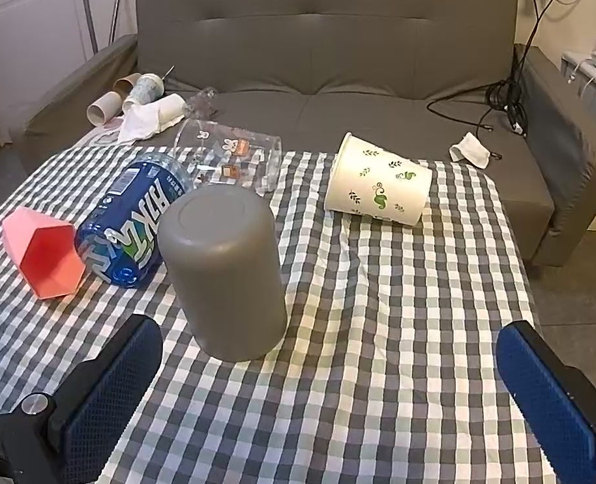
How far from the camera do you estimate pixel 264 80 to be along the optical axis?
110.8 centimetres

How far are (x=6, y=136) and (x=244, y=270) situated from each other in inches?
87.67

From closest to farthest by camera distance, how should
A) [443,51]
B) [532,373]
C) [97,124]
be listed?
[532,373] → [443,51] → [97,124]

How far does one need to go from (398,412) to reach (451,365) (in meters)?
0.051

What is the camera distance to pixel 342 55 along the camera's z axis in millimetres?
1029

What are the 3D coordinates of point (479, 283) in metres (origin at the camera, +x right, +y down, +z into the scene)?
(0.145, 0.036, 0.301)

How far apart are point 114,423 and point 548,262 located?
0.938m

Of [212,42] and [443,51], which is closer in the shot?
[443,51]

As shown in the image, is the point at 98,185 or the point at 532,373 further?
the point at 98,185

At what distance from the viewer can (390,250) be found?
0.334 metres

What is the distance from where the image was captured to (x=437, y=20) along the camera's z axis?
92.4 cm

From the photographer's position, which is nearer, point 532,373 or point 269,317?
point 532,373

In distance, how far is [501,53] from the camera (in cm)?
92.7

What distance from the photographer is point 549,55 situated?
3.322 feet

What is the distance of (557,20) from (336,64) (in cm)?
74.3

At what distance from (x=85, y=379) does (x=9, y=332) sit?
0.292 meters

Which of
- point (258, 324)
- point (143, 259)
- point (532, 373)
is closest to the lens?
point (532, 373)

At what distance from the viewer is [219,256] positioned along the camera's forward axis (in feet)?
0.676

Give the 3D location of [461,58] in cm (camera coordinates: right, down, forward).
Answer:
(45.0, -50.2, 96.3)

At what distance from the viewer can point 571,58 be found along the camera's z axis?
0.949 m

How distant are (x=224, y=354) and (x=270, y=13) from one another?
3.395 feet

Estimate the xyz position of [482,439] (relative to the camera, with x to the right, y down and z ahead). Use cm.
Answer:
(10.9, 12.4, 20.7)

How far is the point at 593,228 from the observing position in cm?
101.6
